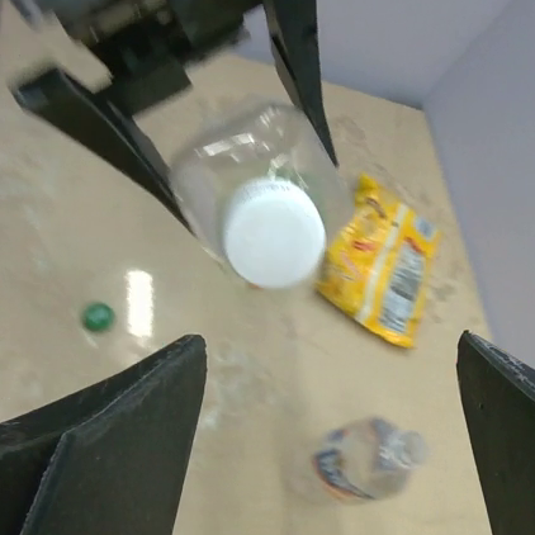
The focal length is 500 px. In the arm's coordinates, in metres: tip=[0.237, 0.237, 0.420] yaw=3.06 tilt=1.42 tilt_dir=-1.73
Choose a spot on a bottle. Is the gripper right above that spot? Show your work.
Bottle: pixel (365, 462)
Where the gripper would land: (138, 497)
Error right in the image ≈ 0.163 m
Error up in the image ≈ 0.022 m
Image right, in the arm's axes = (cos(yaw), sin(yaw)) = (cos(3.06), sin(3.06)) = (-0.997, 0.082)
Image up, in the arm's axes = (-sin(yaw), cos(yaw)) = (-0.082, -0.997)
Move = error right × image right + error up × image up = 0.163 × (-0.997, 0.082) + 0.022 × (-0.082, -0.997) = (-0.164, -0.009) m
Target = tip + move = (0.237, 0.237) + (-0.164, -0.009) = (0.073, 0.228) m
Length of the move = √((-0.164)² + (-0.009)²) = 0.164 m
Lined up (within 0.02 m)? 0.164 ≥ 0.02, so no
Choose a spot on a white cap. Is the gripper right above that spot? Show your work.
White cap: pixel (275, 240)
Where the gripper would land: (138, 497)
Error right in the image ≈ -0.011 m (as if seen from straight overhead; perspective puts the point's pixel right of the landing spot)
Error up in the image ≈ 0.049 m
Image right, in the arm's axes = (cos(yaw), sin(yaw)) = (cos(3.06), sin(3.06)) = (-0.997, 0.082)
Image up, in the arm's axes = (-sin(yaw), cos(yaw)) = (-0.082, -0.997)
Move = error right × image right + error up × image up = -0.011 × (-0.997, 0.082) + 0.049 × (-0.082, -0.997) = (0.007, -0.050) m
Target = tip + move = (0.237, 0.237) + (0.007, -0.050) = (0.244, 0.187) m
Length of the move = √(0.007² + (-0.050)²) = 0.050 m
Lined up (within 0.02 m)? 0.050 ≥ 0.02, so no
